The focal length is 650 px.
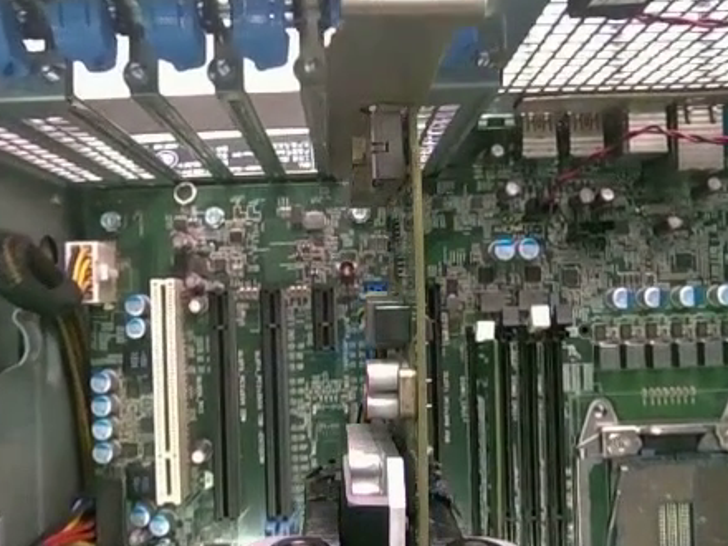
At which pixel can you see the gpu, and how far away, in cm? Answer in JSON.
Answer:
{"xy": [383, 523], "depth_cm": 11.6}

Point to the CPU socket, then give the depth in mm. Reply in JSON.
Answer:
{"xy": [677, 508], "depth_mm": 258}

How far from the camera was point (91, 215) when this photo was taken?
26.0cm

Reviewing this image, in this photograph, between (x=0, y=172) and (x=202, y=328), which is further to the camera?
(x=202, y=328)

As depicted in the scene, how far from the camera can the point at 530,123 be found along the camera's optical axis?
24.9 centimetres

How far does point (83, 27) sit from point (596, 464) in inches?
9.15

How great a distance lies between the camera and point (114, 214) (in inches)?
10.23

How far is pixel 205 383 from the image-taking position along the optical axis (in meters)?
0.256

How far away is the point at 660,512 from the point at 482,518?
0.071 metres

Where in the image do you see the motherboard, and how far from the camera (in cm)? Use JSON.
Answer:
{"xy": [315, 275], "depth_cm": 26.1}

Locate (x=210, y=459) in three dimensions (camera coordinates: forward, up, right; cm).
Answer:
(25.3, -7.4, -6.1)

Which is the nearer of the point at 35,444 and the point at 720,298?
the point at 35,444

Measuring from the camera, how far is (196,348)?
0.842 ft

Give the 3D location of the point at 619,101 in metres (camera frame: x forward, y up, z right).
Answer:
(0.236, 0.061, 0.091)

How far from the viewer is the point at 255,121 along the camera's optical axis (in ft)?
0.604

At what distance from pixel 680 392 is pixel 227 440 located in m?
0.181

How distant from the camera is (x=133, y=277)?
0.849ft

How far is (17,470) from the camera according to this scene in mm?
212

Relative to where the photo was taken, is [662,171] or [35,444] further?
[662,171]

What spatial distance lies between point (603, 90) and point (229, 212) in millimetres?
146
